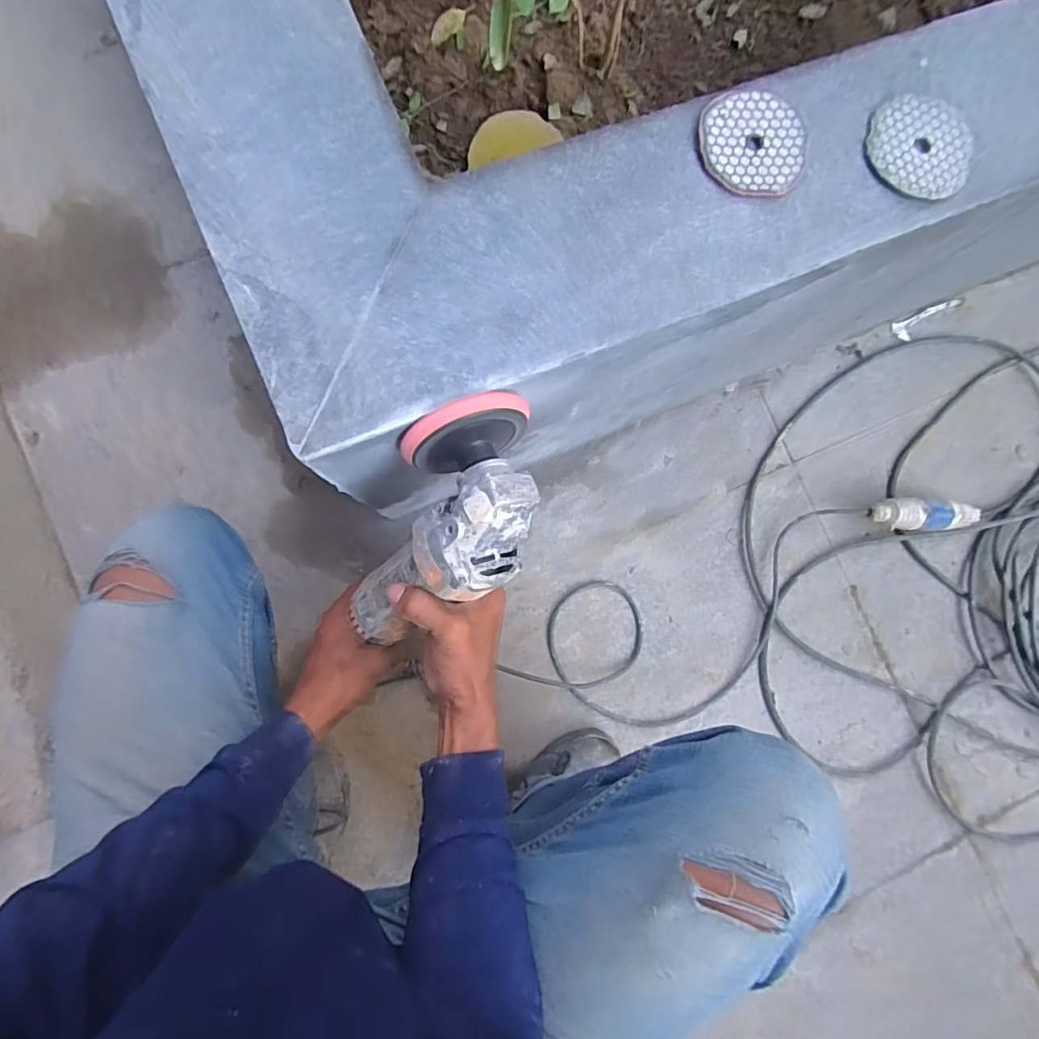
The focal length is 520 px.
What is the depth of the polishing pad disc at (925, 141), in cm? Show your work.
Edges: (863, 148), (973, 148)
Actual span ≈ 8.3 cm
Span in the image = 973 - 863 = 110 px
Distance = focal length · actual span / span in the image = 520 · 8.3 / 110 = 39.2 cm
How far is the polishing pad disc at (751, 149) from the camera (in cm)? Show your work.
Edges: (697, 143), (806, 143)
Actual span ≈ 8.0 cm
Span in the image = 806 - 697 = 109 px
Distance = focal length · actual span / span in the image = 520 · 8.0 / 109 = 38.2 cm
